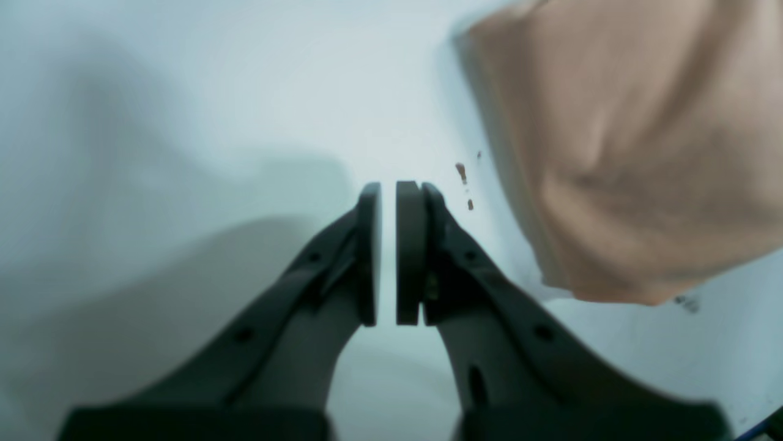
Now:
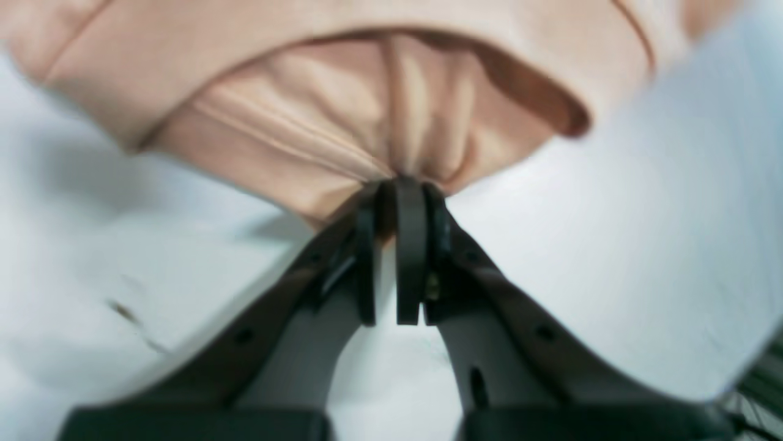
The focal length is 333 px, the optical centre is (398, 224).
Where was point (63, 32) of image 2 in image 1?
out of view
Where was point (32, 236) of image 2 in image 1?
[436, 111]
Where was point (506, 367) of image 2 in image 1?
on the gripper
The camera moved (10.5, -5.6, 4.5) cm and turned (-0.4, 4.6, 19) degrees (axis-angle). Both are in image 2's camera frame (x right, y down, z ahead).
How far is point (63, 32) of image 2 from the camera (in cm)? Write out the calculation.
In image 1: out of view, so can't triangulate
Depth ~ 8.3 cm
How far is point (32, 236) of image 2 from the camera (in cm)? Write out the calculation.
In image 1: (436, 111)
Lens distortion: too large to triangulate
Depth ~ 10.4 cm
